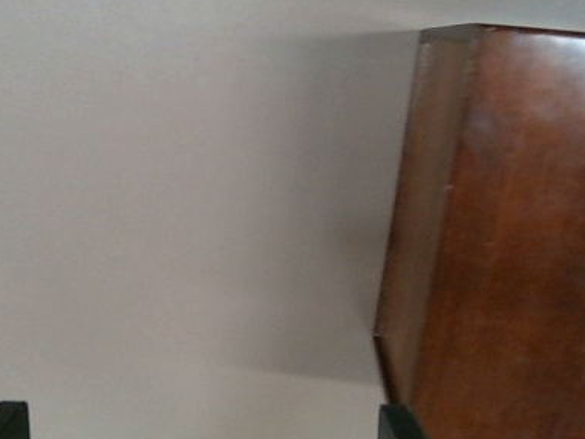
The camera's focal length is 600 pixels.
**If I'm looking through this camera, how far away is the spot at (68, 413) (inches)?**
Around 29.4 in.

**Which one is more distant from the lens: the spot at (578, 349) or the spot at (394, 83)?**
The spot at (394, 83).

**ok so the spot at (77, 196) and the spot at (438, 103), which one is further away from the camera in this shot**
The spot at (77, 196).

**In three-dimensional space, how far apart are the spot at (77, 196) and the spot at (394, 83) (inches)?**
Around 14.7 in.

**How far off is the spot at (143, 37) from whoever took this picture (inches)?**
Around 24.1 in.

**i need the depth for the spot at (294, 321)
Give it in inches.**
Around 27.6 in.

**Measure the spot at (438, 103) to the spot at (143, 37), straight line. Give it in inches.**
Around 12.4 in.

